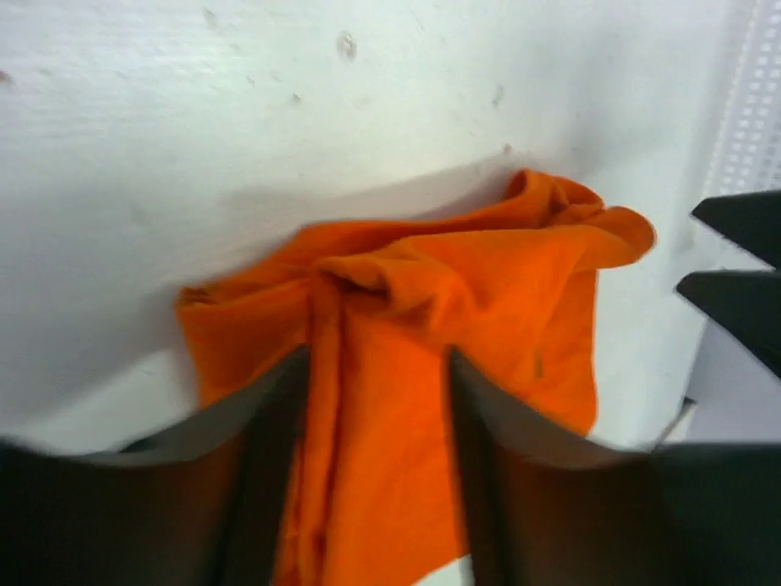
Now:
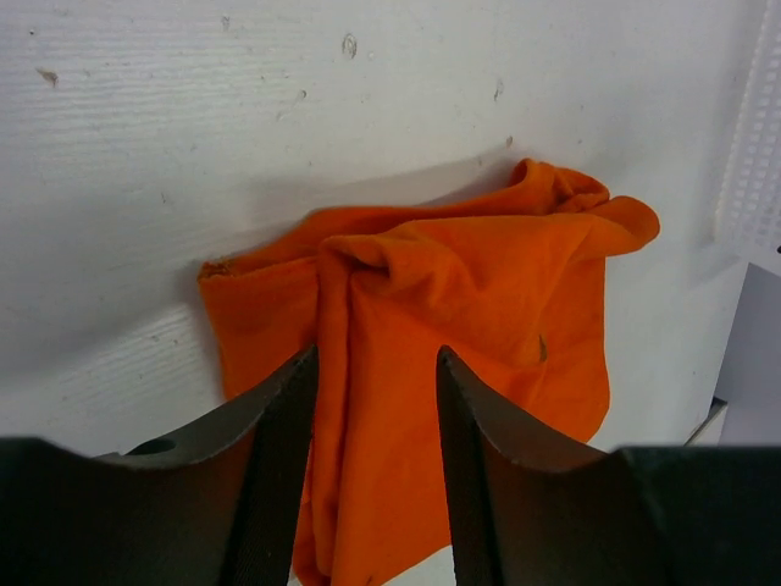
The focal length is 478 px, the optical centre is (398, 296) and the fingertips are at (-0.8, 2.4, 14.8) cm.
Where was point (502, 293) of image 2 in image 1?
[503, 312]
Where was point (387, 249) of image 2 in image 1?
[386, 271]
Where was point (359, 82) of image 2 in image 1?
[355, 86]
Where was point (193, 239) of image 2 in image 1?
[169, 261]
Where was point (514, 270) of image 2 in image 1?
[516, 289]
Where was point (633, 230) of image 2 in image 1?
[630, 241]
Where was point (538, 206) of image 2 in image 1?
[534, 218]
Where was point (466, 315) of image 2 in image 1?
[467, 336]
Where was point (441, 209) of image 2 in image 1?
[438, 223]
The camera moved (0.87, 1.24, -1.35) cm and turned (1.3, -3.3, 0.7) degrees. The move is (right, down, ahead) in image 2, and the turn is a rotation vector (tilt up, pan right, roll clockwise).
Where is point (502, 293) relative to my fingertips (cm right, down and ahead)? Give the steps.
Match in image 1: (503, 312)
Lens distortion: small
Without the rotation = (503, 312) rotated by (-1.3, 3.3, -0.7) degrees = (533, 322)
Disparity in x = 533 − 502 = 31 px
Pixels from centre = 533 − 398 = 135 px
Depth = (focal length × move right − pixels from centre × move ahead) / disparity = (478 × 0.87 − 135 × (-1.35)) / 31 = (415.86 − (-182.25)) / 31 = 598.11 / 31 = 19.3 cm
Right of the camera = (x − centre x) × depth / focal length = (502 − 398) × 19.3 / 478 = 4.2 cm
Down from the camera = (y − centre y) × depth / focal length = (293 − 296) × 19.3 / 478 = -0.1 cm
Offset = (right, down, depth) − fingertips = (4.2, -0.1, 19.3) − (-0.8, 2.4, 14.8) = (5.0, -2.5, 4.5) cm
Between the fingers? no
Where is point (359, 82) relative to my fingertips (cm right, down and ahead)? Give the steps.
Match in image 1: (355, 86)
Lens distortion: small
Without the rotation = (355, 86) rotated by (-1.3, 3.3, -0.7) degrees = (380, 100)
Disparity in x = 380 − 359 = 21 px
Pixels from centre = 380 − 398 = -18 px
Depth = (focal length × move right − pixels from centre × move ahead) / disparity = (478 × 0.87 − (-18) × (-1.35)) / 21 = (415.86 − 24.3) / 21 = 391.56 / 21 = 18.6 cm
Right of the camera = (x − centre x) × depth / focal length = (359 − 398) × 18.6 / 478 = -1.5 cm
Down from the camera = (y − centre y) × depth / focal length = (82 − 296) × 18.6 / 478 = -8.3 cm
Offset = (right, down, depth) − fingertips = (-1.5, -8.3, 18.6) − (-0.8, 2.4, 14.8) = (-0.7, -10.7, 3.8) cm
Between the fingers? no
